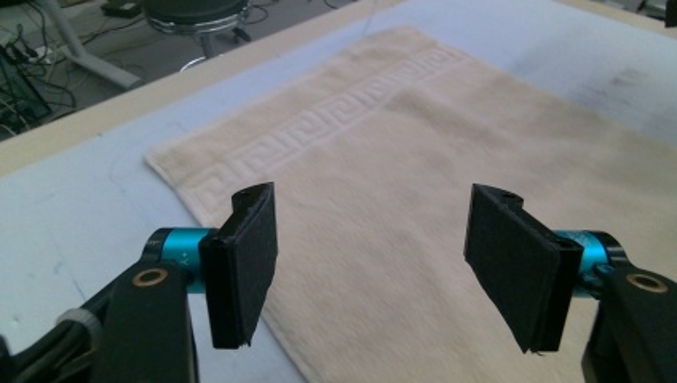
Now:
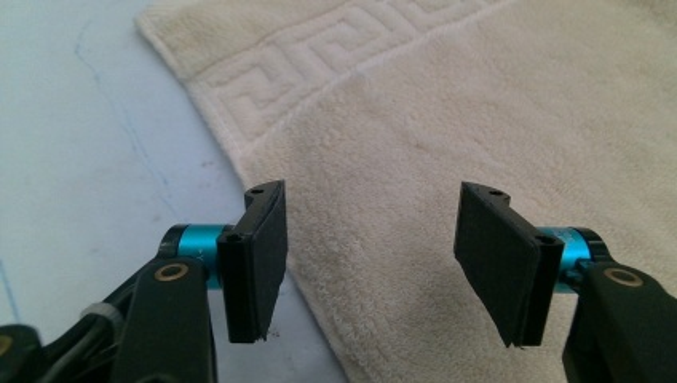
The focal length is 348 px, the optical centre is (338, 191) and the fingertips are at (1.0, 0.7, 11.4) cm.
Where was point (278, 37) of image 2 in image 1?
[224, 157]
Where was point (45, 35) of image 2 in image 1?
[90, 170]
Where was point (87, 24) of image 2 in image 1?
[115, 161]
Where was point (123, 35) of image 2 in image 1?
[137, 166]
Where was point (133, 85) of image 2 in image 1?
[144, 193]
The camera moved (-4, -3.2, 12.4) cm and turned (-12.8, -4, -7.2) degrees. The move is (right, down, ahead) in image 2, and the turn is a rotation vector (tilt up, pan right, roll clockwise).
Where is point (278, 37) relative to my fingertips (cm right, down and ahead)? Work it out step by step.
Same point in image 1: (224, 157)
Lens distortion: small
Without the rotation = (224, 157) rotated by (12.8, 4, 7.2) degrees = (255, 64)
Parallax in y = 64 - 37 = 27 px
Pixels from centre = 64 - 191 = -127 px
Depth = (focal length * move down - pixels from centre * move ahead) / parallax = (348 * (-3.2) - (-127) * 12.4) / 27 = (-1113.6 - (-1574.8)) / 27 = 461.2 / 27 = 17.1 cm
Right of the camera = (x - centre x) * depth / focal length = (278 - 338) * 17.1 / 348 = -2.9 cm
Down from the camera = (y - centre y) * depth / focal length = (37 - 191) * 17.1 / 348 = -7.6 cm
Offset = (right, down, depth) - fingertips = (-2.9, -7.6, 17.1) - (1.0, 0.7, 11.4) = (-3.9, -8.3, 5.7) cm
Would closing now pinch that exact spot? no
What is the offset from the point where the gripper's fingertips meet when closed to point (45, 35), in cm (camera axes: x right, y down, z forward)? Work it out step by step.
Same point in image 1: (90, 170)
Lens distortion: small
Without the rotation = (90, 170) rotated by (12.8, 4, 7.2) degrees = (124, 62)
Parallax in x = 124 - 45 = 79 px
Pixels from centre = 124 - 338 = -214 px
Depth = (focal length * move right - pixels from centre * move ahead) / parallax = (348 * (-4) - (-214) * 12.4) / 79 = (-1392 - (-2653.6)) / 79 = 1261.6 / 79 = 16.0 cm
Right of the camera = (x - centre x) * depth / focal length = (45 - 338) * 16.0 / 348 = -13.5 cm
Down from the camera = (y - centre y) * depth / focal length = (35 - 191) * 16.0 / 348 = -7.2 cm
Offset = (right, down, depth) - fingertips = (-13.5, -7.2, 16.0) - (1.0, 0.7, 11.4) = (-14.5, -7.9, 4.6) cm
Would closing now pinch that exact spot? no
